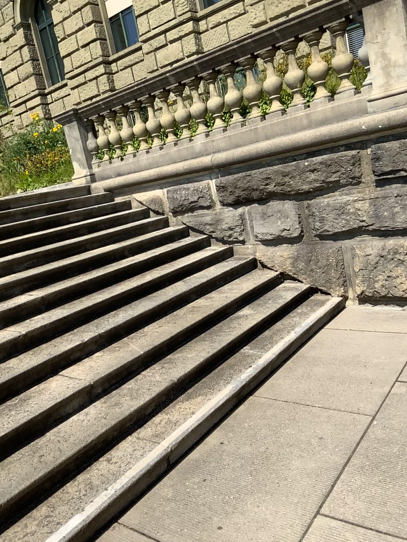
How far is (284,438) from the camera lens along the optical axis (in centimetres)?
262

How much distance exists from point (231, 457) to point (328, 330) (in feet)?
6.23

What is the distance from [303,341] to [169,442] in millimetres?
1784

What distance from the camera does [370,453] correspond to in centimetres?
234

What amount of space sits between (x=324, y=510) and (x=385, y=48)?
12.0 feet

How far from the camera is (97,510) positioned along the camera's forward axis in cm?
215

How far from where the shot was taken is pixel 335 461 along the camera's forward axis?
2.33 metres

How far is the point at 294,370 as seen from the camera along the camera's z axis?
3.44 metres

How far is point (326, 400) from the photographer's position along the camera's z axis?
2.94 meters

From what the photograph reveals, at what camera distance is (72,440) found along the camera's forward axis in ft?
8.26

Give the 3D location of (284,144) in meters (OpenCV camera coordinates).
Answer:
(0.84, -1.24, 4.63)

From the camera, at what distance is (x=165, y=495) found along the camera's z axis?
7.64 feet

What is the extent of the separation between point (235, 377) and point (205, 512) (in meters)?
1.20

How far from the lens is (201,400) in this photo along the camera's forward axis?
2994 millimetres

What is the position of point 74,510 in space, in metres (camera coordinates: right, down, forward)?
(-0.62, 1.20, 2.20)

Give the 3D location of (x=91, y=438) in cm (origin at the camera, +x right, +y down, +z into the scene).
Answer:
(-63, 98, 255)
